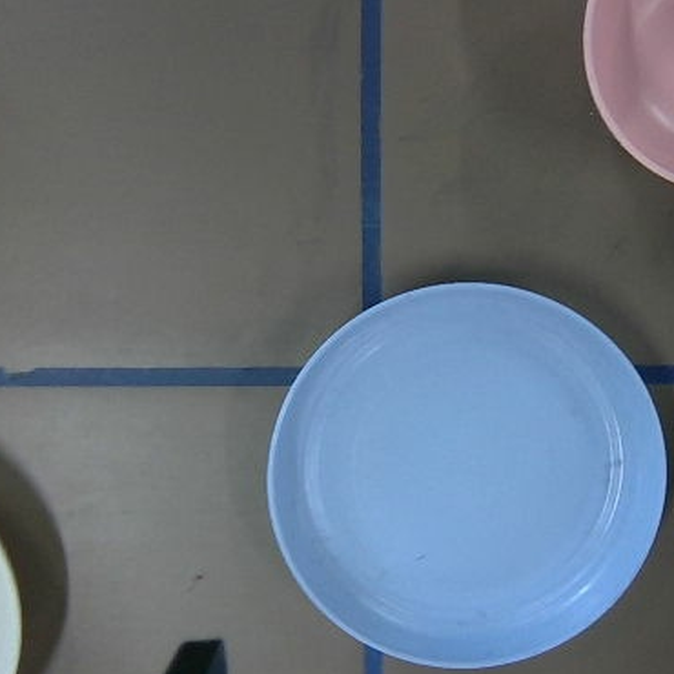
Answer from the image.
- width (the blue plate): 20 cm.
- the blue plate observed depth: 45 cm.
